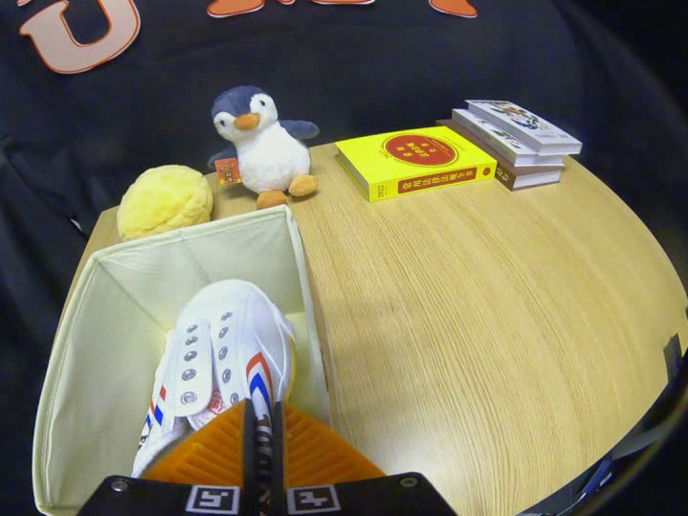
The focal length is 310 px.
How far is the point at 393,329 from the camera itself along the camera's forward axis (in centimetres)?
32.5

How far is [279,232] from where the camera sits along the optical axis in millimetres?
245

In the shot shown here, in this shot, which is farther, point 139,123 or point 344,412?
point 139,123

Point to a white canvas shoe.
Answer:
(229, 350)

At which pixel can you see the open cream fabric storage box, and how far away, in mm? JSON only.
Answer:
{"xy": [90, 370], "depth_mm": 173}

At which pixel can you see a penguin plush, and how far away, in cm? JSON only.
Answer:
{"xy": [262, 149], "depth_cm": 44.2}

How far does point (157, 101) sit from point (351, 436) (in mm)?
794

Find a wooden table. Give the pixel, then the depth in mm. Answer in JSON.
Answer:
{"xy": [482, 321], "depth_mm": 326}

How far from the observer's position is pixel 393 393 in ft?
0.893

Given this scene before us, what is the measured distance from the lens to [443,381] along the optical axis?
0.278 meters

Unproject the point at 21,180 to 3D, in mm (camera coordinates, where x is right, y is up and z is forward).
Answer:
(-831, 274, 480)

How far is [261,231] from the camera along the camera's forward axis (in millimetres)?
241

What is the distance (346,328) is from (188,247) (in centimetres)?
18.8

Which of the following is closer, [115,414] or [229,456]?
[229,456]

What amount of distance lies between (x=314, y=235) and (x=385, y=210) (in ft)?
0.399

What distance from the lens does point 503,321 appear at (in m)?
0.323

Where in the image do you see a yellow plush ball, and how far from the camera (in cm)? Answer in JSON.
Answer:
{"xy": [164, 200], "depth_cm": 38.5}

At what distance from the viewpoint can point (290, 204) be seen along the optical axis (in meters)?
0.501

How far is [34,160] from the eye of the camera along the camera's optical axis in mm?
492

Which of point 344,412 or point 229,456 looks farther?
point 344,412

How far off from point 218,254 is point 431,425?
0.263m

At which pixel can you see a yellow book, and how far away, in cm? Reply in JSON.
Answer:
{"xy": [413, 163], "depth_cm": 50.7}

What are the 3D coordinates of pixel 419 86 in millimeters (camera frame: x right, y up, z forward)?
(214, 469, 645)
